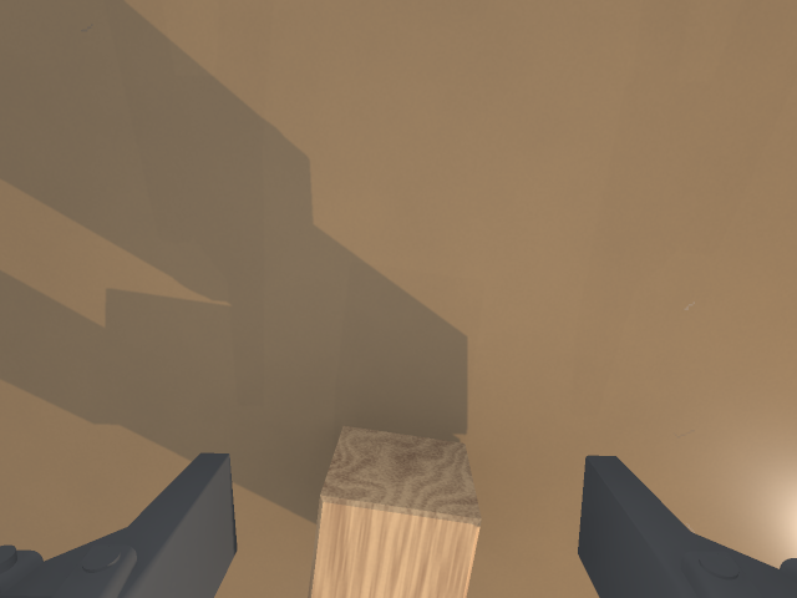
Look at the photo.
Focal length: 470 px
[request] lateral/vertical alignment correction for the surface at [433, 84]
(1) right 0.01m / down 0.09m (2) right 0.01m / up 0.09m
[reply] (2) right 0.01m / up 0.09m
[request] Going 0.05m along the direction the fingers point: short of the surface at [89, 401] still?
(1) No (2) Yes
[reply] (1) No
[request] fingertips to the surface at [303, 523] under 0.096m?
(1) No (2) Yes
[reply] (2) Yes
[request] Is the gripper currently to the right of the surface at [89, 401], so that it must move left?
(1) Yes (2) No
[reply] (1) Yes
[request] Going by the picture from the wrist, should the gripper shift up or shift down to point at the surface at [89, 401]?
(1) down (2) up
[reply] (2) up
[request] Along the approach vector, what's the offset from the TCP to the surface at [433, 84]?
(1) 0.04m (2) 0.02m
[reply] (2) 0.02m
